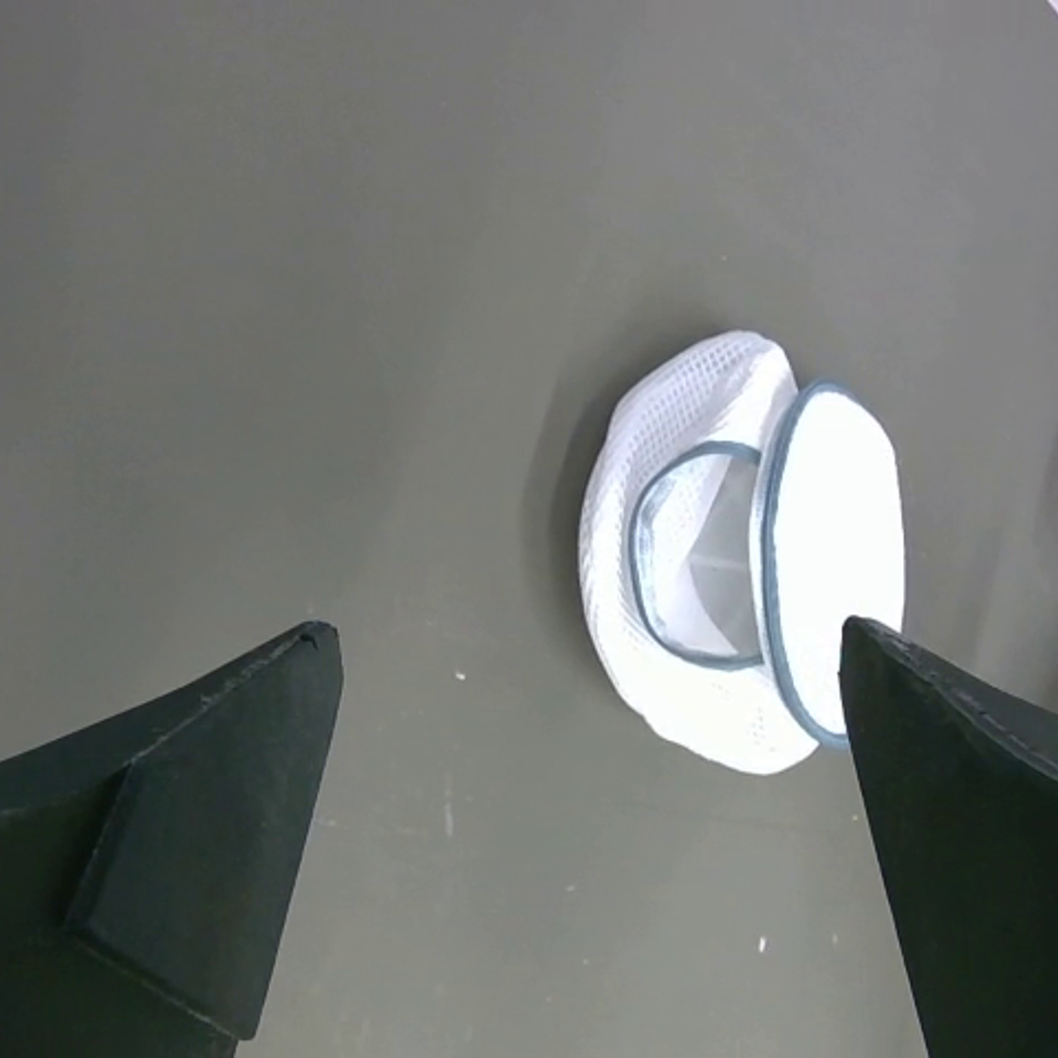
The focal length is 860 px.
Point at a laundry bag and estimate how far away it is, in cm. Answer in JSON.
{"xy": [741, 505], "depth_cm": 34.3}
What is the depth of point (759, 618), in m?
0.325
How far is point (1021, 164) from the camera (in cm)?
52.0
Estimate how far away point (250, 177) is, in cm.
28.7
